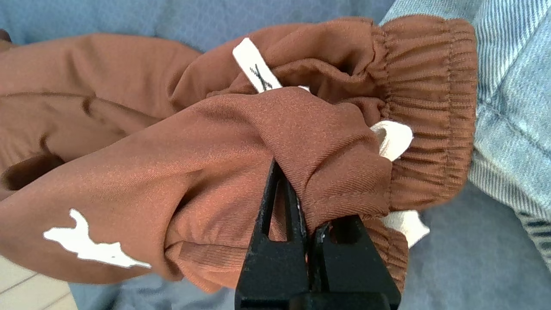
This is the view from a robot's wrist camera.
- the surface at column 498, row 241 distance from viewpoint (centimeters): 15.4
